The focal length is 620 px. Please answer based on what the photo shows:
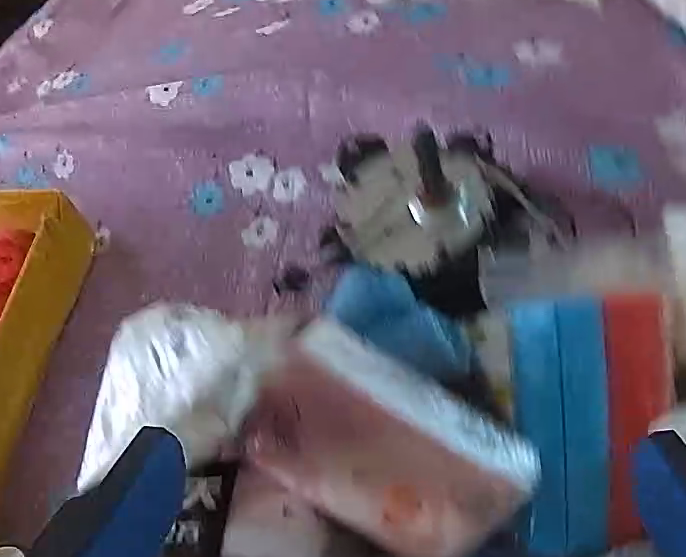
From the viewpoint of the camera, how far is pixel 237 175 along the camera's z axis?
32.8 cm

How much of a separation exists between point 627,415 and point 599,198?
120 mm

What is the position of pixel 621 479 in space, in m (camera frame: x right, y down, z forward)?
(0.083, 0.062, 0.165)

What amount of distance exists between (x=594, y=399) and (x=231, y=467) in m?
0.119

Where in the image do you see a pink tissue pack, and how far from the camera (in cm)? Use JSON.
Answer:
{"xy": [386, 454], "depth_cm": 16.6}

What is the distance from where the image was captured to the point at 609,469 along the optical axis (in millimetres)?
166

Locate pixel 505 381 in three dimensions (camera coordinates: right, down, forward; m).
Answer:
(0.050, 0.032, 0.183)

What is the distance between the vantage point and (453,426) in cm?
16.0

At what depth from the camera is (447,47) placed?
341 mm

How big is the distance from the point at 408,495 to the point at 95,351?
190 millimetres

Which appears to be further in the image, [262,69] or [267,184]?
[262,69]

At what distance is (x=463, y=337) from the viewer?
0.191 metres

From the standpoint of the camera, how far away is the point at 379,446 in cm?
16.6

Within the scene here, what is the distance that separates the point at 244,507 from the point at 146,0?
1.596 feet

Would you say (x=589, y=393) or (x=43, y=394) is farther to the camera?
(x=43, y=394)

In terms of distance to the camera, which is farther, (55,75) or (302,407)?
(55,75)

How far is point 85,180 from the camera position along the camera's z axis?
36.8 cm

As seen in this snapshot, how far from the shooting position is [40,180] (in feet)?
1.255
